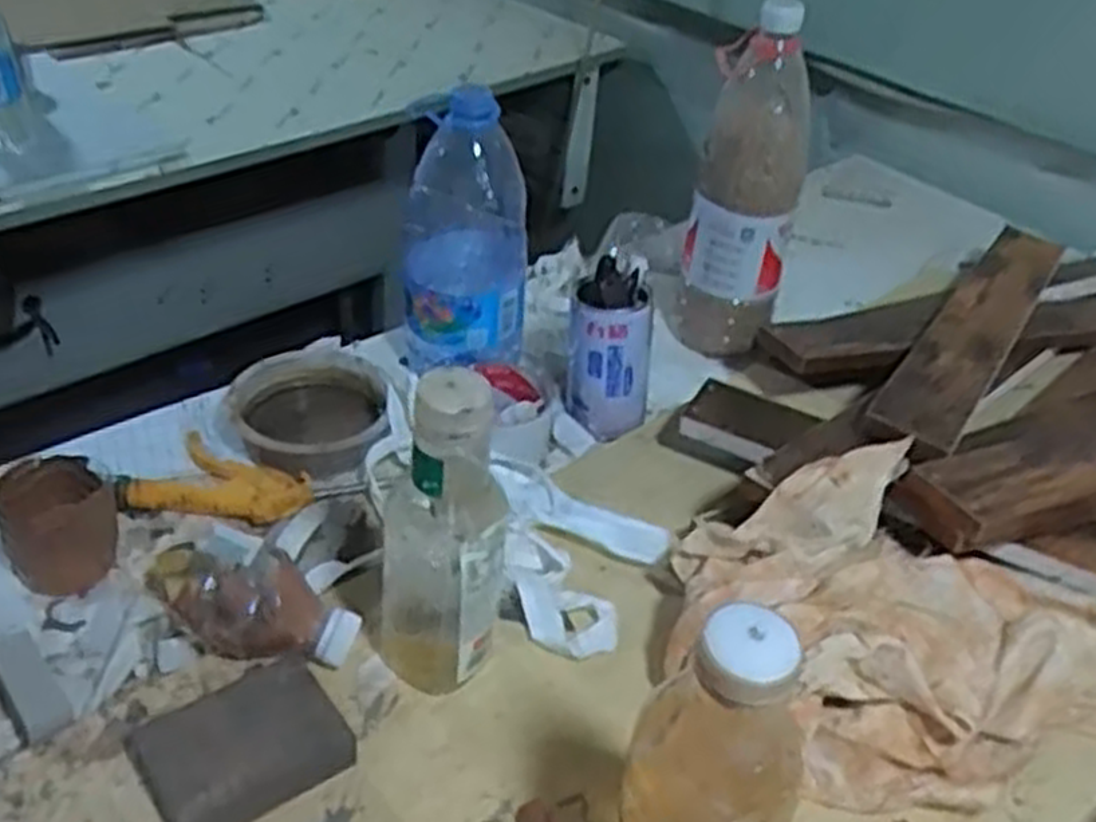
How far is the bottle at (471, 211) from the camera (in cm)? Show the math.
Edges: (464, 84), (462, 366)
Physical size: about 22.9 cm
Apparent size = sqrt((464 - 462)^2 + (366 - 84)^2) = 282 px
Focal length: about 1060 px
Distance = focal length * physical size / apparent size = 1060 * 22.9 / 282 = 86.1 cm
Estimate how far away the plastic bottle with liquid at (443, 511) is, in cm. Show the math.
Edges: (449, 366), (441, 694)
Physical size: about 18.4 cm
Apparent size = sqrt((449 - 441)^2 + (694 - 366)^2) = 328 px
Distance = focal length * physical size / apparent size = 1060 * 18.4 / 328 = 59.5 cm
